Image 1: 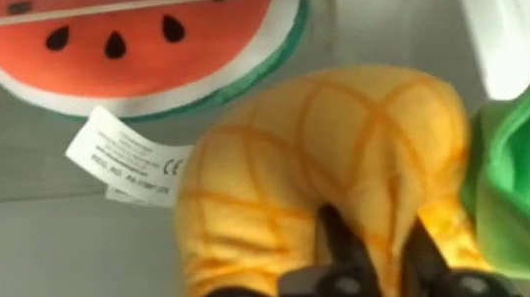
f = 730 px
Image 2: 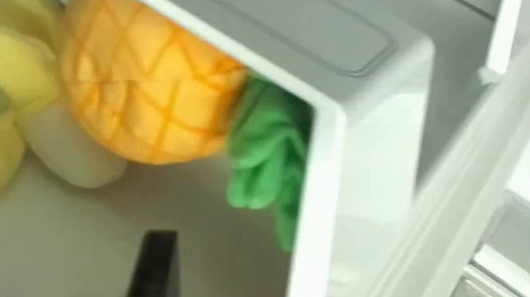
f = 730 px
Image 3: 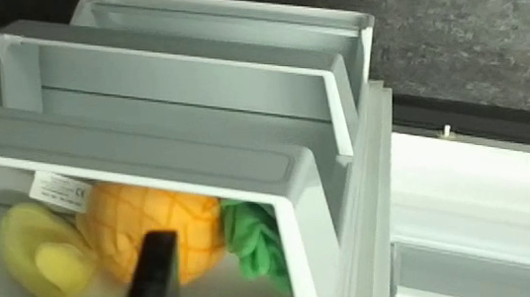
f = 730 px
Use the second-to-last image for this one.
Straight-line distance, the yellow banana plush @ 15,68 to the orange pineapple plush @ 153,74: 10.9 cm.
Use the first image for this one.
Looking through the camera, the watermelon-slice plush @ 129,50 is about 27.1 cm away.
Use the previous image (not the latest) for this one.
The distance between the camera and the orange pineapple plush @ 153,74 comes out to 28.2 cm.
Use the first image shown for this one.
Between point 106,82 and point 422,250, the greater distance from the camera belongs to point 106,82.
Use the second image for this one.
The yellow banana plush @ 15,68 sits 35.4 cm from the camera.
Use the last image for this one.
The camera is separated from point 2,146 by 46.5 cm.
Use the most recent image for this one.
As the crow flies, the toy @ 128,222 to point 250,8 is 74.4 cm.
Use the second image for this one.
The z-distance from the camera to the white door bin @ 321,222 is 25.3 cm.
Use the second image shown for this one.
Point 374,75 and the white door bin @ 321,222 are 5.6 cm apart.
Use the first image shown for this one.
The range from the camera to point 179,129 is 27.4 cm.
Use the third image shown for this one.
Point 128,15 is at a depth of 115.3 cm.
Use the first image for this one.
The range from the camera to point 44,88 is 27.6 cm.
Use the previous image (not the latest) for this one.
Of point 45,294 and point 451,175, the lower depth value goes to point 45,294.
